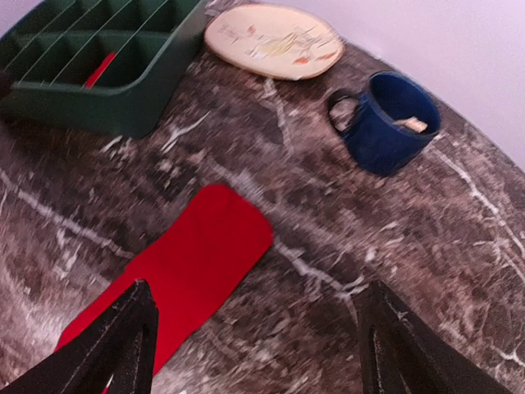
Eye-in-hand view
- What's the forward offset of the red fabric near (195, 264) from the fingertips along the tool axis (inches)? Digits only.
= 4.2
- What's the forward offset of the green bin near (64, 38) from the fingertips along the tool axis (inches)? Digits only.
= 11.6
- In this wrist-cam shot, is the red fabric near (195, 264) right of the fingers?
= No
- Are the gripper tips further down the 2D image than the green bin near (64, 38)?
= Yes
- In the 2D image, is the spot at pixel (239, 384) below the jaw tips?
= Yes
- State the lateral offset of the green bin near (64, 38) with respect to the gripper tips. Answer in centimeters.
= 26.0 left
